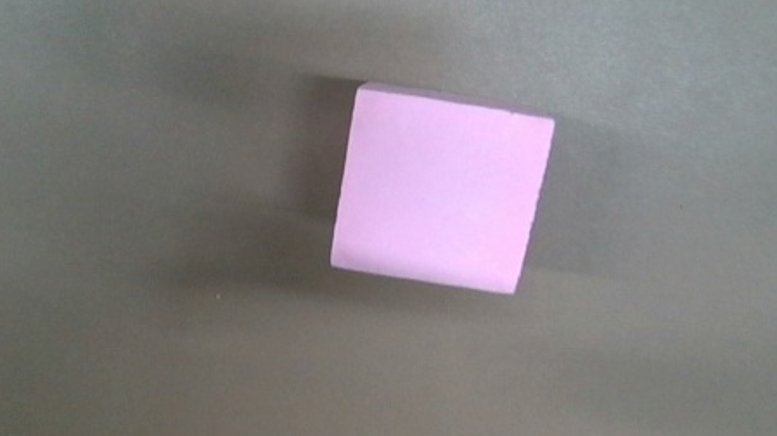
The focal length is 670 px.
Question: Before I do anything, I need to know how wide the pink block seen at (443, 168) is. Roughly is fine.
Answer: ~61 mm

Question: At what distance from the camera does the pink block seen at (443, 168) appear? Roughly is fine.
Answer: ~213 mm

